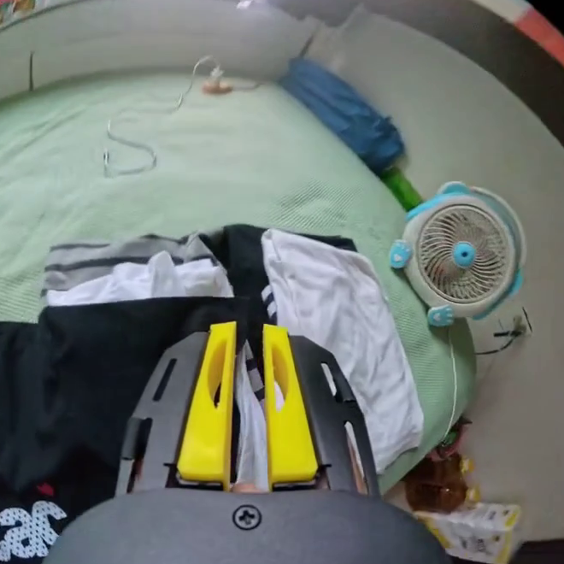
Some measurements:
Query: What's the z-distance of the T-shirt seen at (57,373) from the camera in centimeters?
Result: 15.1
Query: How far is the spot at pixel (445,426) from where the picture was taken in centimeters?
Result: 40.9
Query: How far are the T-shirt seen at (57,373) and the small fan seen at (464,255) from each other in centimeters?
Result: 65.0
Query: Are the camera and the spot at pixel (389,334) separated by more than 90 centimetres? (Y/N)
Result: N.
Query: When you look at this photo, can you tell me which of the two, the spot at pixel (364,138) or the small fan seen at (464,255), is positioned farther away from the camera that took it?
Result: spot at pixel (364,138)
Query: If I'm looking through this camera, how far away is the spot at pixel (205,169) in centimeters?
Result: 45.6
